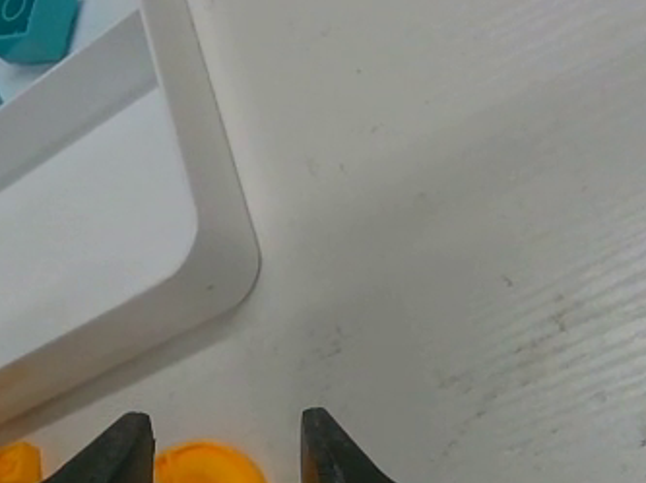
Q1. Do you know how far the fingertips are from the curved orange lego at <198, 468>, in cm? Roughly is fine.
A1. 9cm

